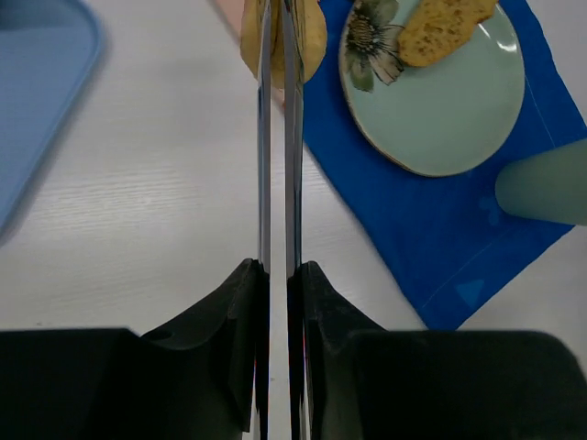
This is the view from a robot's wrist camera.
distance from camera to the point at (x=515, y=83)?
a. 67 cm b. 36 cm c. 10 cm d. 19 cm
Answer:
b
Let me know the depth of the point at (x=466, y=44).
a. 18 cm b. 9 cm c. 35 cm d. 71 cm
Answer:
c
Distance, the point at (x=93, y=164) to the point at (x=525, y=137)?
a. 64 cm b. 42 cm
Answer:
b
